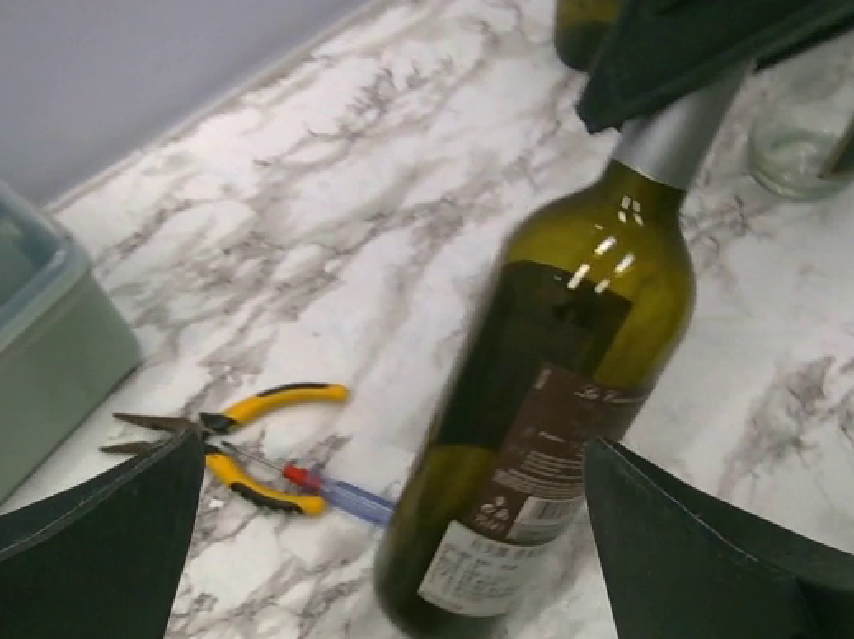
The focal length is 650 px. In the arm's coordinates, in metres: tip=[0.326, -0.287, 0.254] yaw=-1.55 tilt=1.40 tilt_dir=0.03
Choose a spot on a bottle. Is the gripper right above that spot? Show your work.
Bottle: at (582, 321)
Spot straight below the gripper: (434, 579)
Offset right in the picture ≈ 0.057 m
Offset up in the picture ≈ 0.062 m
Picture right, in the arm's axes = (cos(yaw), sin(yaw)) = (cos(-1.55), sin(-1.55)) = (0.021, -1.000)
Picture up, in the arm's axes = (-sin(yaw), cos(yaw)) = (1.000, 0.021)
Move = offset right * picture right + offset up * picture up = 0.057 * (0.021, -1.000) + 0.062 * (1.000, 0.021) = (0.063, -0.056) m
New position = tip + move = (0.326, -0.287) + (0.063, -0.056) = (0.389, -0.343) m
Distance to move = sqrt(0.063^2 + (-0.056)^2) = 0.084 m
Lined up (within 0.02 m)? 0.084 >= 0.02, so no
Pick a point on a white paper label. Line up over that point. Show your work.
White paper label: at (475, 577)
Spot straight below the gripper: (434, 579)
Offset right in the picture ≈ 0.017 m
Offset up in the picture ≈ 0.000 m
Picture right, in the arm's axes = (cos(yaw), sin(yaw)) = (cos(-1.55), sin(-1.55)) = (0.021, -1.000)
Picture up, in the arm's axes = (-sin(yaw), cos(yaw)) = (1.000, 0.021)
Move = offset right * picture right + offset up * picture up = 0.017 * (0.021, -1.000) + 0.000 * (1.000, 0.021) = (0.000, -0.017) m
New position = tip + move = (0.326, -0.287) + (0.000, -0.017) = (0.326, -0.304) m
Distance to move = sqrt(0.000^2 + (-0.017)^2) = 0.017 m
Lined up before moving (within 0.02 m)? 0.017 < 0.02, so yes
